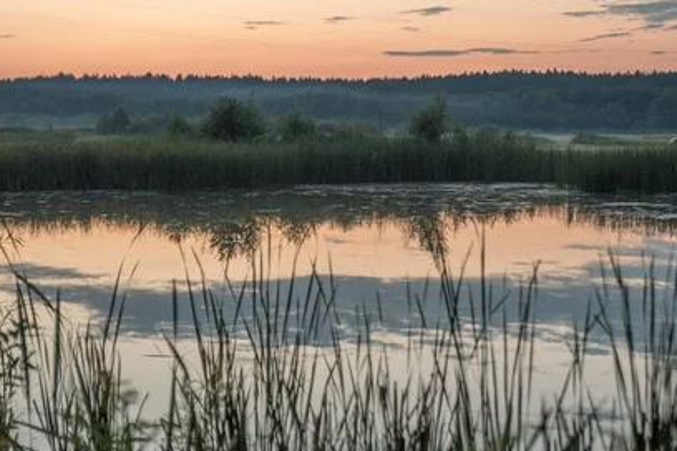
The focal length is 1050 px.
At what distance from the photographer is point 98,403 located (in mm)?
3198

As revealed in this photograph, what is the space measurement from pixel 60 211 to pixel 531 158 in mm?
9137

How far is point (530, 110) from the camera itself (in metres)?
64.9

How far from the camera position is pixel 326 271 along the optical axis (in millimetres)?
8954

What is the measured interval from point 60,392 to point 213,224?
7.74 m

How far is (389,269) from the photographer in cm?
900

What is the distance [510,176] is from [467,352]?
14.4m

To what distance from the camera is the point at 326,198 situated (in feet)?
51.8

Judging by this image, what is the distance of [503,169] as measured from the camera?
63.9ft

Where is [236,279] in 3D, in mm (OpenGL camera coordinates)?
(-791, -417, -8208)

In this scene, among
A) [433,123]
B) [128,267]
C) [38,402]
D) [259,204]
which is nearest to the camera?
[38,402]

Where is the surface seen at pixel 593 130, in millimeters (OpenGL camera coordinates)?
(15427, 5772, -62568)

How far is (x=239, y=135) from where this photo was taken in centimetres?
2426

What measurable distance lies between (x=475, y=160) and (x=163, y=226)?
8.51m

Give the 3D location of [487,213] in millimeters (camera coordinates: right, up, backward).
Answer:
(1932, 161, -13547)

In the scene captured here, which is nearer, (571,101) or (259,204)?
(259,204)

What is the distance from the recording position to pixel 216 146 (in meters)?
19.6

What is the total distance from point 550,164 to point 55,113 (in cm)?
5645

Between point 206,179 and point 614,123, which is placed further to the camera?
point 614,123

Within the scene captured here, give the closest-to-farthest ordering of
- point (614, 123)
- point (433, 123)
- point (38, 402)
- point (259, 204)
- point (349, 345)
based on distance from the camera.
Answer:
point (38, 402) < point (349, 345) < point (259, 204) < point (433, 123) < point (614, 123)

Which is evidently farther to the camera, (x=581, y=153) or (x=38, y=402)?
(x=581, y=153)

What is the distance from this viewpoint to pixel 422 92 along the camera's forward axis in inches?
2548

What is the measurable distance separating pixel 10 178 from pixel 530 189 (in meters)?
8.63
